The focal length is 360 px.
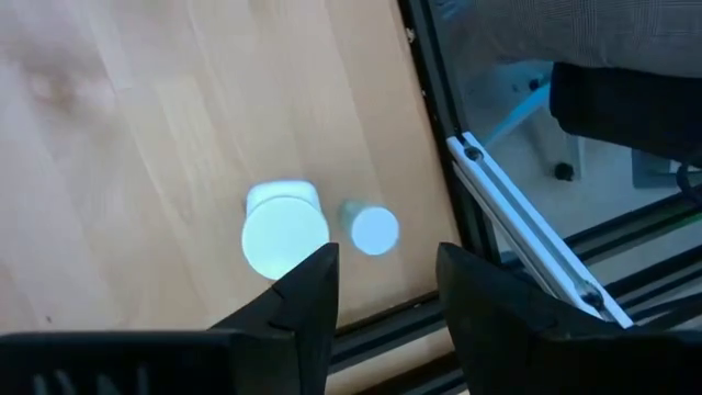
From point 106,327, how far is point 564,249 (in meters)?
0.285

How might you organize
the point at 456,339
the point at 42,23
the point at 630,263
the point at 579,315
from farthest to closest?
the point at 630,263, the point at 42,23, the point at 456,339, the point at 579,315

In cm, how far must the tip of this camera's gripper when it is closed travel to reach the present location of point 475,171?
15.3

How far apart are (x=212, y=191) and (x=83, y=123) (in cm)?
8.4

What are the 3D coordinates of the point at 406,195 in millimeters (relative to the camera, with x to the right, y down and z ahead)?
(38, -4, 261)

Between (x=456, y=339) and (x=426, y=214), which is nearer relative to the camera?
(x=456, y=339)

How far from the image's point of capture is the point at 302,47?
0.769ft

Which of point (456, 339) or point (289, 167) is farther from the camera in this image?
point (289, 167)

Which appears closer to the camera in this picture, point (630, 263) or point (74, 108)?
point (74, 108)

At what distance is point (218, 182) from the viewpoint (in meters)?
0.232

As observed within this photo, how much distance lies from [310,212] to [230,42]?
0.449 feet

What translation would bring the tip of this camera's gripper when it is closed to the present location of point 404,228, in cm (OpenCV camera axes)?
(2.7, 0.1, 15.3)

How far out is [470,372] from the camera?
80 mm

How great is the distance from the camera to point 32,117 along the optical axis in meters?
0.207

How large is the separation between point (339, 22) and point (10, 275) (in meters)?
0.260

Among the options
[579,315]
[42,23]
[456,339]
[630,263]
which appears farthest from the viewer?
[630,263]

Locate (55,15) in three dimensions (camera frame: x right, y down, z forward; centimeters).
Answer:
(-17.3, -10.7, 20.4)

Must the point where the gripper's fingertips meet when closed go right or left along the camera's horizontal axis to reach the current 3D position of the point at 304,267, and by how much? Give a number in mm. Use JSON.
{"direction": "left", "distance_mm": 22}

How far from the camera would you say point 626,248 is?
0.271 meters

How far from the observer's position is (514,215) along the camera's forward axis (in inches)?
8.46

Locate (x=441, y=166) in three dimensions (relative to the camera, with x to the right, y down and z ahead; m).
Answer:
(0.065, -0.026, 0.265)

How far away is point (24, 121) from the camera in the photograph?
0.206 meters

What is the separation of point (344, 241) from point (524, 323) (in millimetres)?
197

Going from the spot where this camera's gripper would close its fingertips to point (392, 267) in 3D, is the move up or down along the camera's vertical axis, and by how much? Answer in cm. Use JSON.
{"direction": "down", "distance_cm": 3.0}

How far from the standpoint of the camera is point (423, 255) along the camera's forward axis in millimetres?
268

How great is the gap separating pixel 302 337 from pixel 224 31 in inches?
8.67

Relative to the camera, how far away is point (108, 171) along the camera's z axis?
0.218 m
